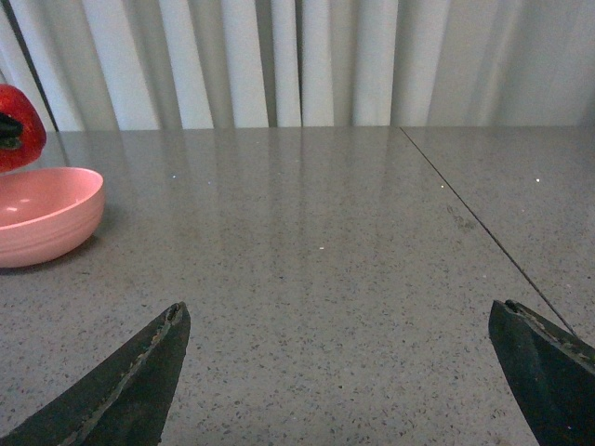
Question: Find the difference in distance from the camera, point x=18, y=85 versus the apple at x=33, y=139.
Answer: Point x=18, y=85 is farther from the camera than the apple at x=33, y=139 by 325 mm.

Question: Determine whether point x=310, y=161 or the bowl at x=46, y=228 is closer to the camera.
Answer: In this photo, of point x=310, y=161 and the bowl at x=46, y=228, the one closer to the camera is the bowl at x=46, y=228.

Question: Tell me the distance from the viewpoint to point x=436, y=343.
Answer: The range from the camera to point x=436, y=343 is 250 mm.

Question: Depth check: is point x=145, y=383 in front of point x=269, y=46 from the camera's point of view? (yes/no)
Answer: Yes

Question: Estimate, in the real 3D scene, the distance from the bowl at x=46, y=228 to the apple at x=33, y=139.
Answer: The straight-line distance between the bowl at x=46, y=228 and the apple at x=33, y=139 is 113 mm.

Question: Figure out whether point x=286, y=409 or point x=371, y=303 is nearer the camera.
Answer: From the camera's viewpoint, the closer of point x=371, y=303 and point x=286, y=409 is point x=286, y=409.

